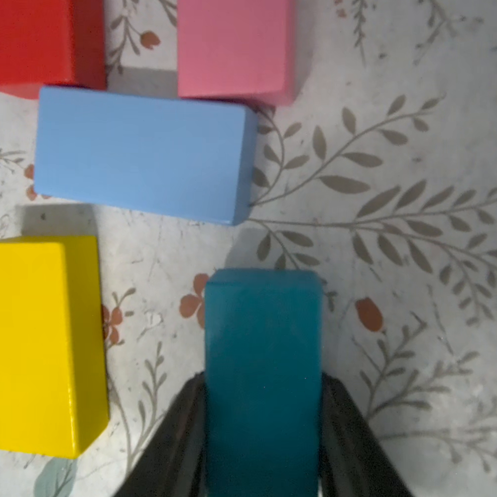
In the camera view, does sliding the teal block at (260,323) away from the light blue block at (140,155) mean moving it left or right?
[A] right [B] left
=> [A]
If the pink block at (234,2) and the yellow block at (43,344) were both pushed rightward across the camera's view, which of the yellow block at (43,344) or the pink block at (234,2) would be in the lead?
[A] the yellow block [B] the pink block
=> [B]
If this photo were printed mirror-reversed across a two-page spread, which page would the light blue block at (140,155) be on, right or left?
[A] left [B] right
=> [B]
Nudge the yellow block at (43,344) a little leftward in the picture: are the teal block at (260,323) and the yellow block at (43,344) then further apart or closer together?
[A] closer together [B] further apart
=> [B]
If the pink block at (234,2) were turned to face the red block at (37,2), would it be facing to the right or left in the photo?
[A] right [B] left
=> [B]
